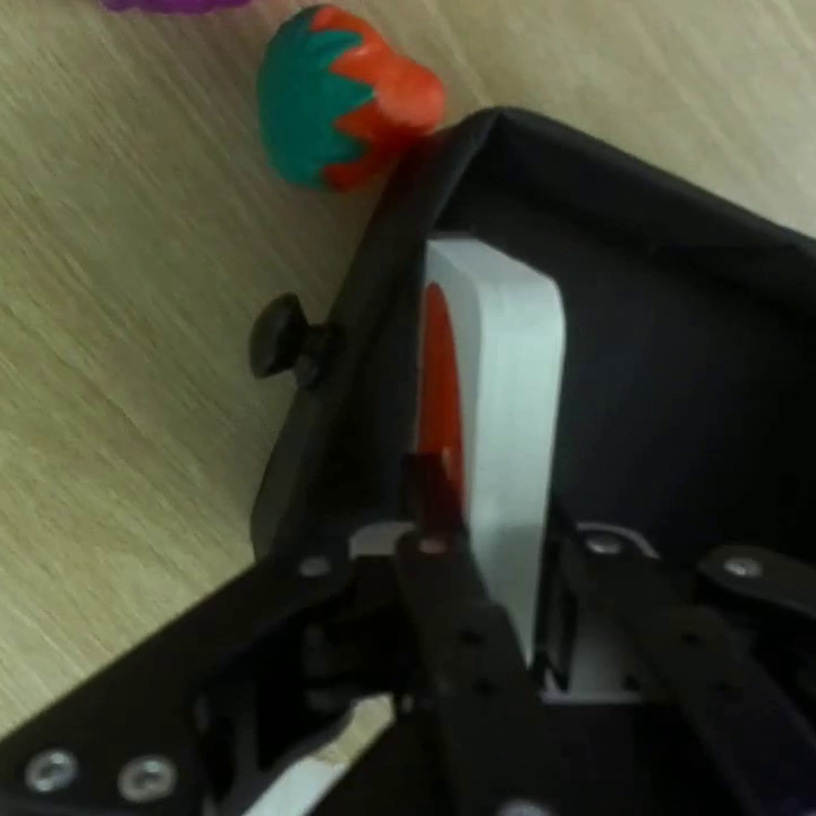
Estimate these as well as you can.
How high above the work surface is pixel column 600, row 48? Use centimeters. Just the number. 0.0
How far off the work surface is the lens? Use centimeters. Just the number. 25.2
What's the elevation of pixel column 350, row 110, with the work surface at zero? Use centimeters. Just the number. 4.4
